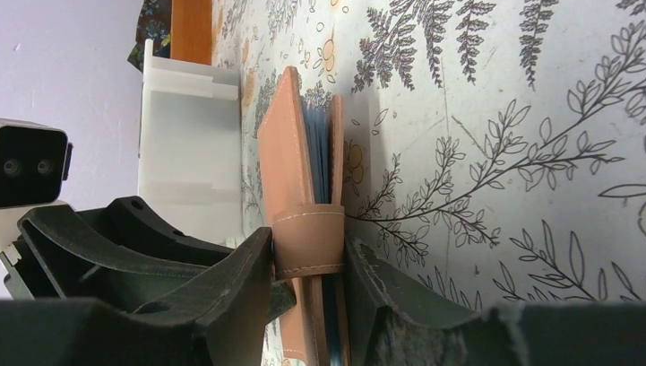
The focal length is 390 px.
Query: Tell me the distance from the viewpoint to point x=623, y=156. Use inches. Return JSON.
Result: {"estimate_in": 3}
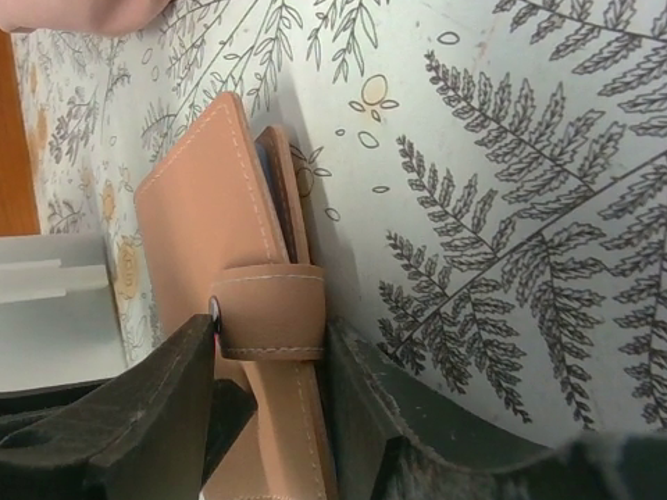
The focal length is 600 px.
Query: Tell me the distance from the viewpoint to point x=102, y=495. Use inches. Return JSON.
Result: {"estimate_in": 2}
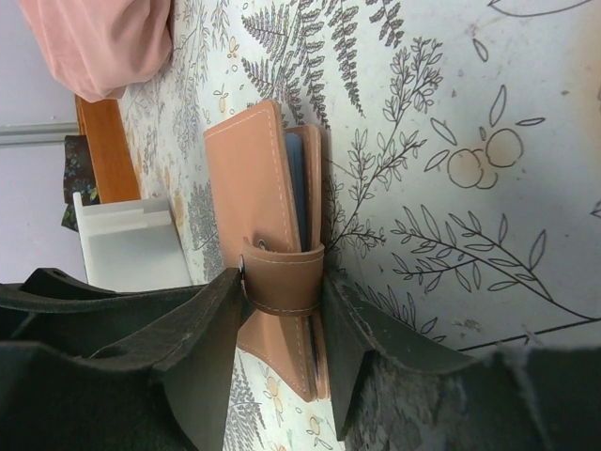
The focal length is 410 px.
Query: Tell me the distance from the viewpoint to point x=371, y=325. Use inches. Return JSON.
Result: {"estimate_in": 4}
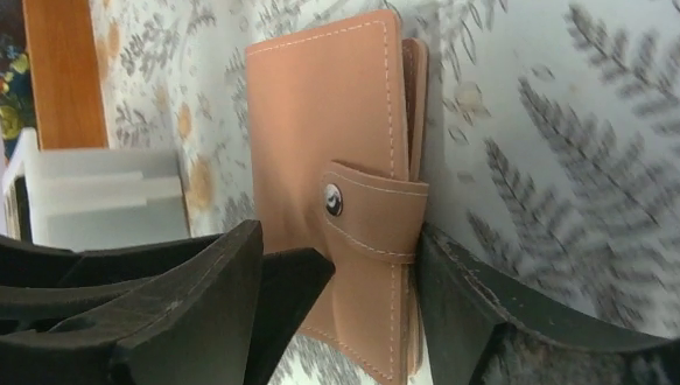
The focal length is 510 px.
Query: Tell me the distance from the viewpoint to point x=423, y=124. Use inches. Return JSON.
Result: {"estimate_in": 6}
